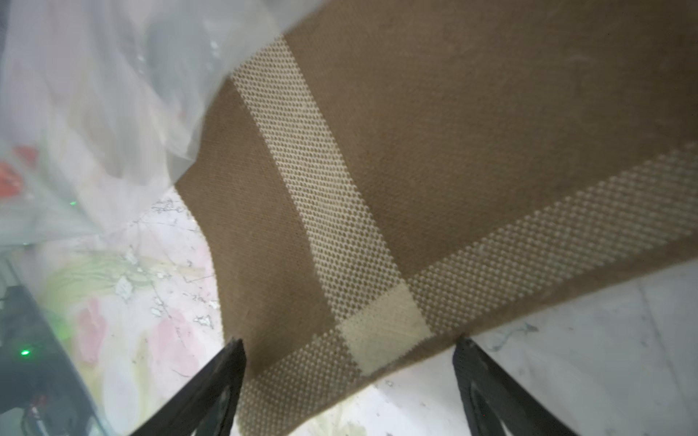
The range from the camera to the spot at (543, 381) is 99 millimetres.
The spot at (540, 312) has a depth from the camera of 98 millimetres.
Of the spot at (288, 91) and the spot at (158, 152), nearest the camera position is the spot at (288, 91).
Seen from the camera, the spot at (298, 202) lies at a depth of 114 millimetres.
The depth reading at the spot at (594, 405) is 93 millimetres.
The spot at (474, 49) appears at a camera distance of 91 millimetres.
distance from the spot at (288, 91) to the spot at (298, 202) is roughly 49 millimetres
